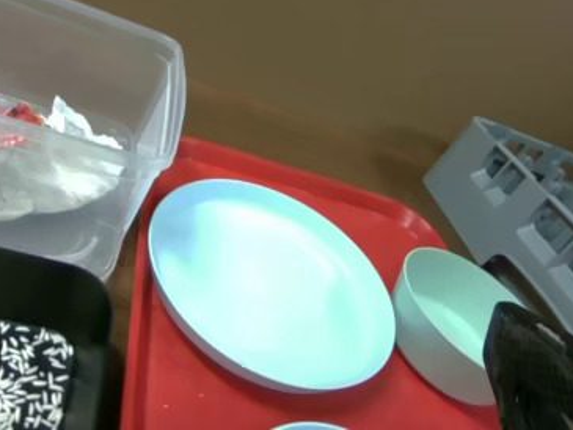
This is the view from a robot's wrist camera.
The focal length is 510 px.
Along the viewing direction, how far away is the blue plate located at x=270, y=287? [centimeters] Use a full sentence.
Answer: The blue plate located at x=270, y=287 lies at roughly 36.3 cm from the camera.
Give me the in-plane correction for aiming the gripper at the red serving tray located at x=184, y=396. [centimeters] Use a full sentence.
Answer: The lateral and vertical move bringing the gripper in line with the red serving tray is 3.0 cm to the left and 16.3 cm down.
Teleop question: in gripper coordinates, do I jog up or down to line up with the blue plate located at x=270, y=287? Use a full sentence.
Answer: In the end effector's frame, the vertical direction toward the blue plate located at x=270, y=287 is down.
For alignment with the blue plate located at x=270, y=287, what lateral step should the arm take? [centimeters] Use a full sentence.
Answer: The sideways correction needed to align the end effector with the blue plate located at x=270, y=287 is 2.0 cm to the right.
